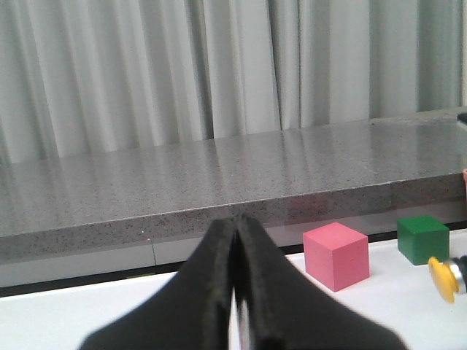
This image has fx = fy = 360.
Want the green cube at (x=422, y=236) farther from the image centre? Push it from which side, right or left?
Left.

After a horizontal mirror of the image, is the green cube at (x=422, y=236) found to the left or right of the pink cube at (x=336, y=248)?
Left.

